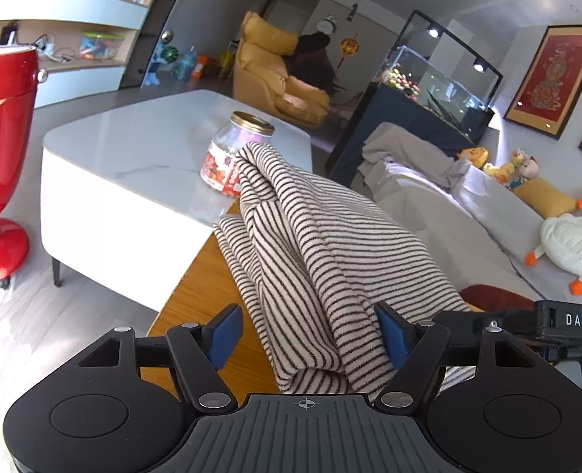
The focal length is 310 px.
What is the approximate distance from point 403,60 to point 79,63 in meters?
2.375

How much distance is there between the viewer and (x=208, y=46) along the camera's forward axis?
3.771 m

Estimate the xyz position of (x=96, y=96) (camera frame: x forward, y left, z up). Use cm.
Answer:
(184.1, 149.4, 106.1)

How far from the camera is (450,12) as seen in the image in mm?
2925

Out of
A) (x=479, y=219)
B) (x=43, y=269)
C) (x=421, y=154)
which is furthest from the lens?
(x=421, y=154)

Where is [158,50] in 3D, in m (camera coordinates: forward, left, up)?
(2.446, 1.324, 1.817)

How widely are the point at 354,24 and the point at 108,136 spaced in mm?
5866

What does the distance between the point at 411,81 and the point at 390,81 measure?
0.604ft

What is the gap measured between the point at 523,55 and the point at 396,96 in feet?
4.670

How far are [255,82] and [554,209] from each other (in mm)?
2041

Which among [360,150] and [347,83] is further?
[347,83]

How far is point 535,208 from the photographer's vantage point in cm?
127.9

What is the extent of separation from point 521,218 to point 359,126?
1.329 meters

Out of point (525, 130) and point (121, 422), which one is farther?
point (525, 130)

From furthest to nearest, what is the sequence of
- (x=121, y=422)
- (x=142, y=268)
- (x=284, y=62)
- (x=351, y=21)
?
(x=351, y=21) > (x=284, y=62) > (x=142, y=268) > (x=121, y=422)

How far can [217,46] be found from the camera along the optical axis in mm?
4038

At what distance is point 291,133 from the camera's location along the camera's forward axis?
1.331 metres

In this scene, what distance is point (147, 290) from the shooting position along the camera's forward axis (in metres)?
0.568

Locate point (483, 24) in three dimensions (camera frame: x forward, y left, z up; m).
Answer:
(2.414, -2.180, 2.473)

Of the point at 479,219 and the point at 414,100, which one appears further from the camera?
the point at 414,100

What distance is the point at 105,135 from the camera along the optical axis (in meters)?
0.554

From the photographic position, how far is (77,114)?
1.485m

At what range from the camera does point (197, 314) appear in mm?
174
